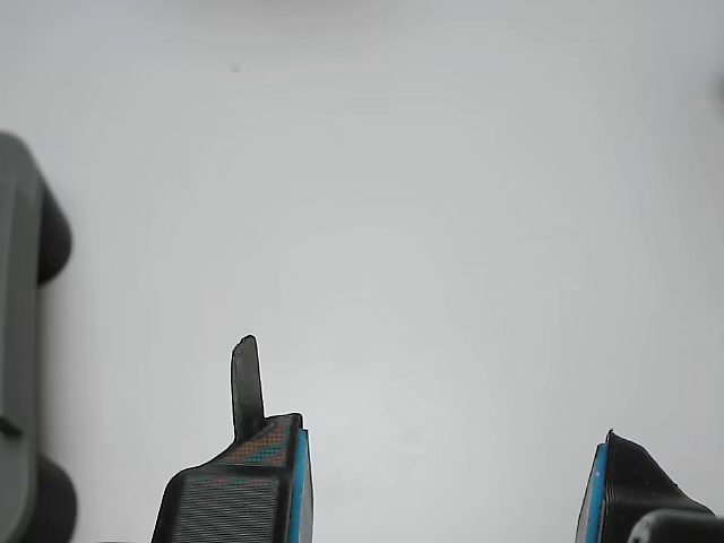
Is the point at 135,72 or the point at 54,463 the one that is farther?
the point at 135,72

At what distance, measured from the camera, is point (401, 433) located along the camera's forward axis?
0.943 feet

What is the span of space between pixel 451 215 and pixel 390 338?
0.204ft

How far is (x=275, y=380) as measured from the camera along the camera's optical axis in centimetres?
29.5

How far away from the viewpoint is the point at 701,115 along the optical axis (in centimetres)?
36.1

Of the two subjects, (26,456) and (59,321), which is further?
(59,321)

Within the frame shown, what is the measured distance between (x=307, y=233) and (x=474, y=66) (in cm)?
12.4

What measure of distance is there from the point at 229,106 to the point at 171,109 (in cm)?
2.9

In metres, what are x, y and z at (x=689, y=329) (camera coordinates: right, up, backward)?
(0.135, -0.017, -0.309)

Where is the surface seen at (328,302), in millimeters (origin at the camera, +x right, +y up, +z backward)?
(-18, -5, -310)

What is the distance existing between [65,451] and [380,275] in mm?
148

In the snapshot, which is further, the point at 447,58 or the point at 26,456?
the point at 447,58

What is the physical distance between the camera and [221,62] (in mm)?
366

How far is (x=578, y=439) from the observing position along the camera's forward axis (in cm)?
28.7

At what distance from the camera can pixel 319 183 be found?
33.5 cm

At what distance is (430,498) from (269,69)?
0.215 meters

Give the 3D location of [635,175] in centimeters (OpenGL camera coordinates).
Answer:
(12.1, 5.3, -34.2)

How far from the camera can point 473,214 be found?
1.083ft

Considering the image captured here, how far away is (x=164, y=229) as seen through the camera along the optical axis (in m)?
0.323

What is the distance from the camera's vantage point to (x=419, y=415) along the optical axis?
29.1cm

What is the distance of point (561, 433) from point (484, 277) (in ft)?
0.236
